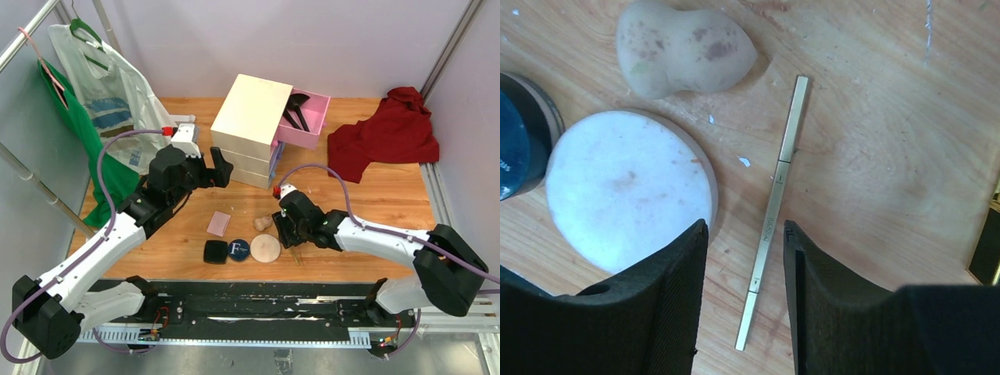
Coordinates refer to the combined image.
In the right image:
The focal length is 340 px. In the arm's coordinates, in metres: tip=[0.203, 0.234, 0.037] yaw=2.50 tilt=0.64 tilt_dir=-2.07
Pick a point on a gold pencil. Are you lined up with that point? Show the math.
Gold pencil: pixel (775, 205)
Going straight down, the gripper lands at: (754, 211)
Gap right in the picture ≈ 0.011 m
Gap up in the picture ≈ 0.005 m
Picture right, in the arm's axes = (cos(yaw), sin(yaw)) = (cos(2.50), sin(2.50)) = (-0.801, 0.598)
Picture up, in the arm's axes = (-sin(yaw), cos(yaw)) = (-0.598, -0.801)
Move = gap right * picture right + gap up * picture up = 0.011 * (-0.801, 0.598) + 0.005 * (-0.598, -0.801) = (-0.012, 0.003) m
New position = tip + move = (0.203, 0.234) + (-0.012, 0.003) = (0.191, 0.237) m
Distance to move = sqrt((-0.012)^2 + 0.003^2) = 0.012 m
Lined up (within 0.02 m)? 0.012 < 0.02, so yes
